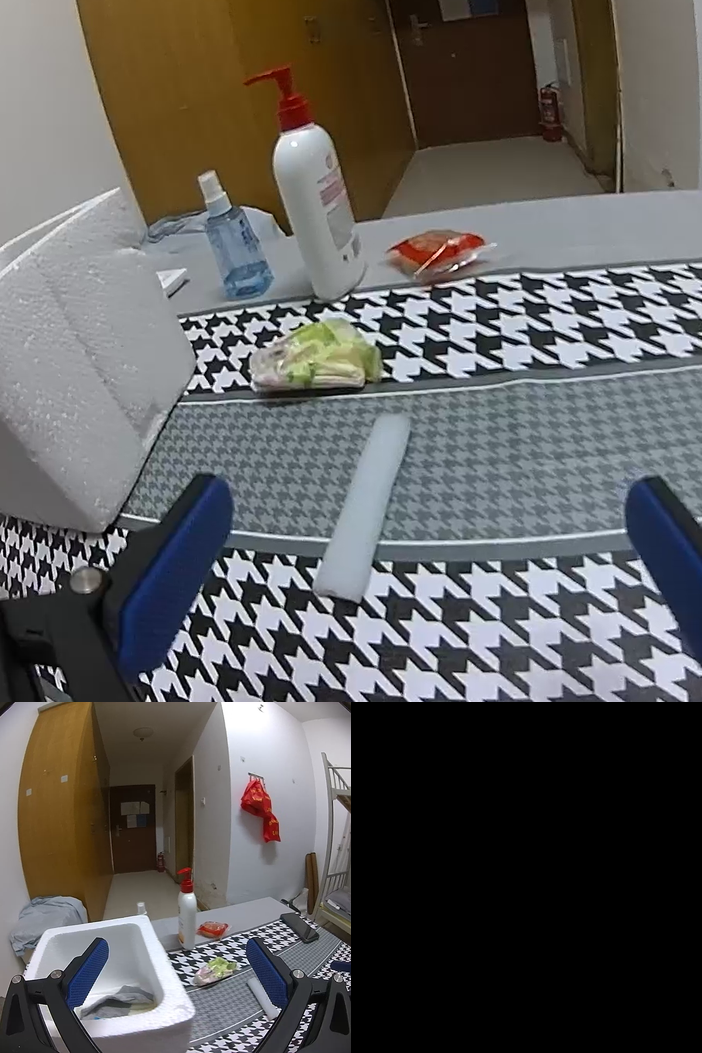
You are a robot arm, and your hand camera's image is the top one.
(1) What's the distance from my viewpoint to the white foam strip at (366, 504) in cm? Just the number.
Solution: 22.0
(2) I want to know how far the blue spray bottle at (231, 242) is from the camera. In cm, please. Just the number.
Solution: 43.4
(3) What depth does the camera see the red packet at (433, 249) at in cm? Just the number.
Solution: 38.4
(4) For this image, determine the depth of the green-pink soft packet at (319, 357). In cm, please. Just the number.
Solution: 30.3
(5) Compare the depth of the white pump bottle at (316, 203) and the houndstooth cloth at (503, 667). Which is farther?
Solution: white pump bottle
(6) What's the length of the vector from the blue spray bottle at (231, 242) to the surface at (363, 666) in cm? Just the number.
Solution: 37.3
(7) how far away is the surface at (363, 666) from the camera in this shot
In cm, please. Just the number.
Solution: 16.5
